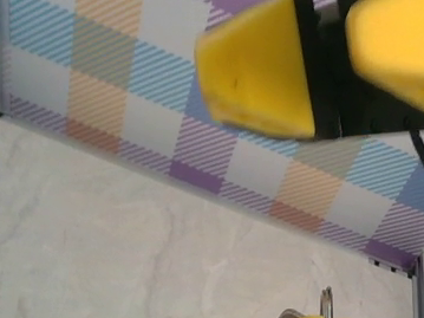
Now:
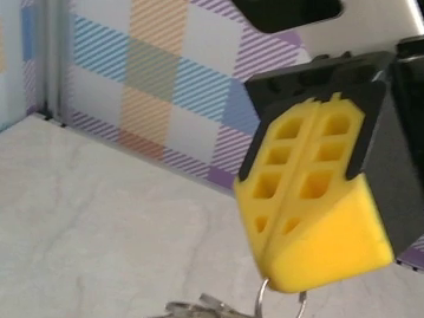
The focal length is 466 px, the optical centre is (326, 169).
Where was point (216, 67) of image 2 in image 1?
[178, 52]
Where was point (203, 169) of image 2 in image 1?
[165, 163]
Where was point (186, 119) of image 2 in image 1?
[144, 109]
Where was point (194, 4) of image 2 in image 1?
out of view
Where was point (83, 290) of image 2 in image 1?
[26, 314]
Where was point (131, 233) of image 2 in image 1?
[83, 242]
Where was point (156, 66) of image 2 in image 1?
[108, 49]
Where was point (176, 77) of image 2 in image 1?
[132, 62]
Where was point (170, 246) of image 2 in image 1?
[129, 256]
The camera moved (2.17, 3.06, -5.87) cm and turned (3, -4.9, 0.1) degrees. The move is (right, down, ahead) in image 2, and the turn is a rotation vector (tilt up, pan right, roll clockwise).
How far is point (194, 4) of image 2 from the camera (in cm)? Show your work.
Same point in image 1: out of view, so can't triangulate
Estimated depth ≈ 67.8 cm
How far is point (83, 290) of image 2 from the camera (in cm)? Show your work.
Same point in image 1: (26, 314)
Lens distortion: small
With the camera's turn undone = (26, 314) rotated by (-3, 4.9, -0.1) degrees = (75, 334)
Parallax in y = 334 - 290 = 44 px
Pixels from centre = 334 - 169 = 165 px
Depth = (focal length · move down - pixels from centre · move ahead) / parallax = (466 · 3.06 - 165 · (-5.87)) / 44 = (1425.96 - (-968.55)) / 44 = 2394.51 / 44 = 54.4 cm
